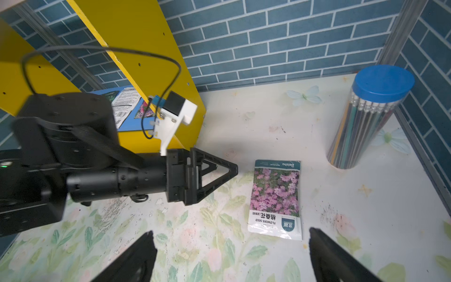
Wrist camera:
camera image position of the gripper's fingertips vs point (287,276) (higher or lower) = higher
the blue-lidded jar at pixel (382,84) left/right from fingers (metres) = right by 0.228
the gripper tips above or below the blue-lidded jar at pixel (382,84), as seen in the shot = below
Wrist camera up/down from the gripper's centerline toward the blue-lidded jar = up
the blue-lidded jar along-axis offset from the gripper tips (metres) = 0.187
